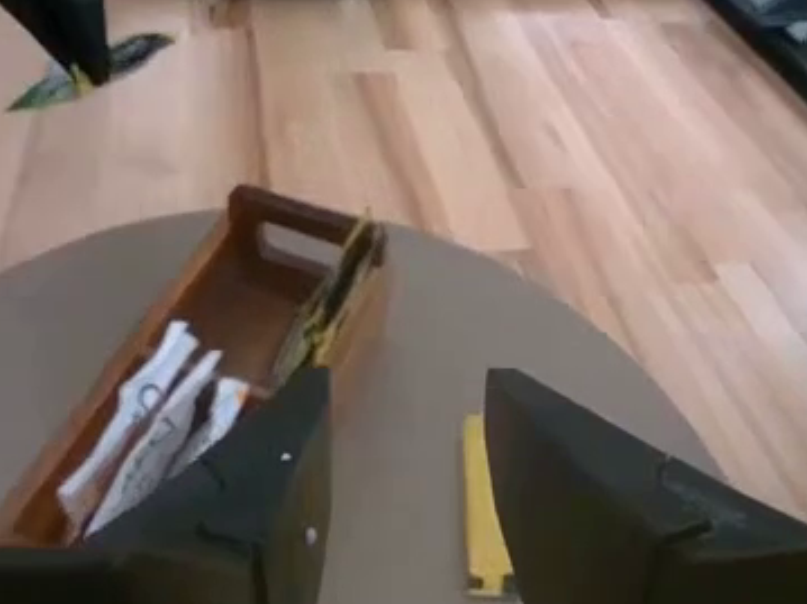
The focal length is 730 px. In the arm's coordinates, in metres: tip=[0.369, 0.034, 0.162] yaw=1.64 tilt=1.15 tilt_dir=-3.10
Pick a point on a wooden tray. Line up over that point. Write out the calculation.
Wooden tray: at (225, 304)
Going straight down, the gripper lands: below the image
Gap right in the image ≈ -0.055 m
Gap up in the image ≈ 0.144 m
Image right, in the arm's axes = (cos(yaw), sin(yaw)) = (cos(1.64), sin(1.64)) = (-0.069, 0.998)
Image up, in the arm's axes = (-sin(yaw), cos(yaw)) = (-0.998, -0.069)
Move = gap right · image right + gap up · image up = -0.055 · (-0.069, 0.998) + 0.144 · (-0.998, -0.069) = (-0.140, -0.065) m
Goal = tip + move = (0.369, 0.034) + (-0.140, -0.065) = (0.229, -0.031) m
Length of the move = √((-0.140)² + (-0.065)²) = 0.154 m
Already lined up (within 0.02 m)? 0.154 ≥ 0.02, so no
